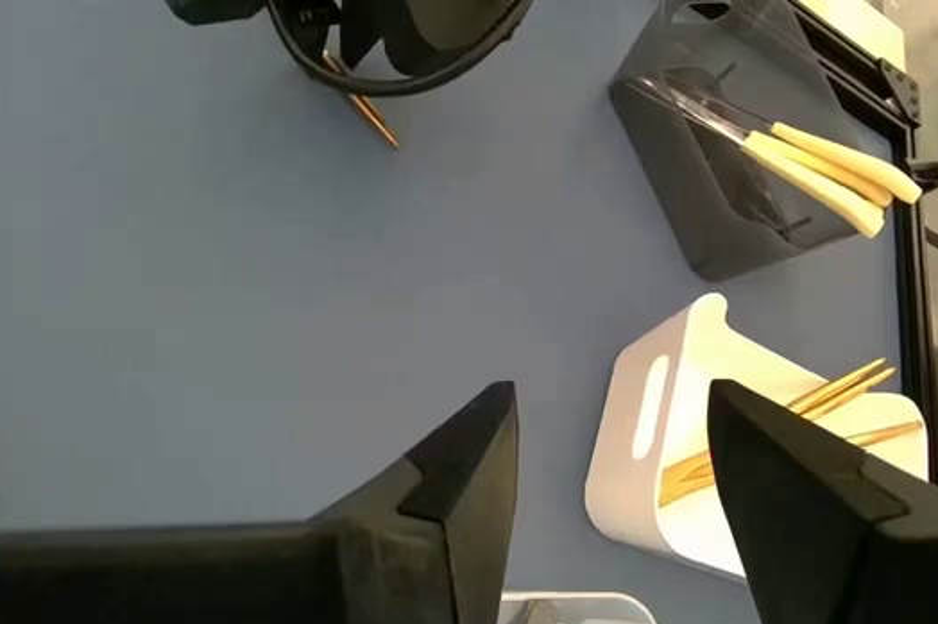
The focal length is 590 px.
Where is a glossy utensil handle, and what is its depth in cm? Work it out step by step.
Location: (869, 167)
Opposite edges: (778, 122), (920, 194)
Span in pixels = √((920 − 778)² + (194 − 122)²) = 159 px
Physical span ≈ 10.9 cm
Distance = focal length × physical span / span in pixels = 590 × 10.9 / 159 = 40.4 cm
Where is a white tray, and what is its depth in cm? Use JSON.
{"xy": [634, 458], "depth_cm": 29.7}
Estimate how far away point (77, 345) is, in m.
0.251
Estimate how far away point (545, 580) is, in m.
0.315
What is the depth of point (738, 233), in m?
0.379
